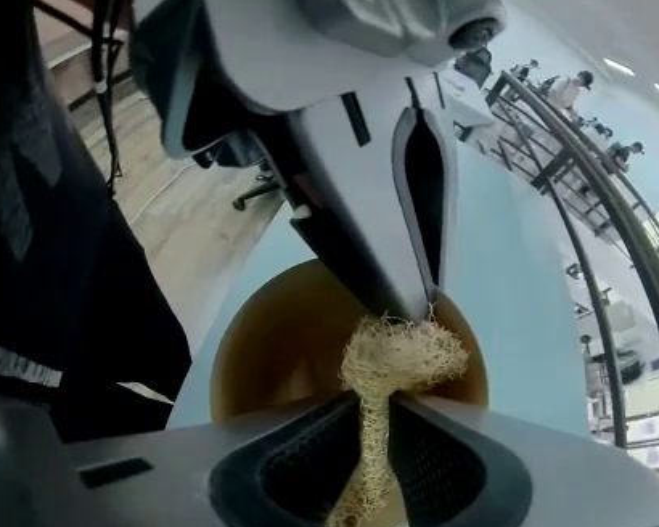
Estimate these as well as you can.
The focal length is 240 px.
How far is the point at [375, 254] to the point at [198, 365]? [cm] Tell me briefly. The distance from the point at [375, 254] to the point at [198, 365] is 32.0 centimeters.
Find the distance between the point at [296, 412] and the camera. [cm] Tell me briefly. The z-distance from the camera to the point at [296, 412] is 8.3 centimeters.
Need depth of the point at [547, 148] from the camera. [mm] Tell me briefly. The distance between the lens and the point at [547, 148] is 2046 millimeters.
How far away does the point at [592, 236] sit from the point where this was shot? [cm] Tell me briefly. The camera sees the point at [592, 236] at a depth of 229.9 centimeters.
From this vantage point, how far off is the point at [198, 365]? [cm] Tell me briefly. From the lens, the point at [198, 365] is about 29.2 centimeters away.
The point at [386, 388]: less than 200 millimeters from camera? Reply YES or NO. YES
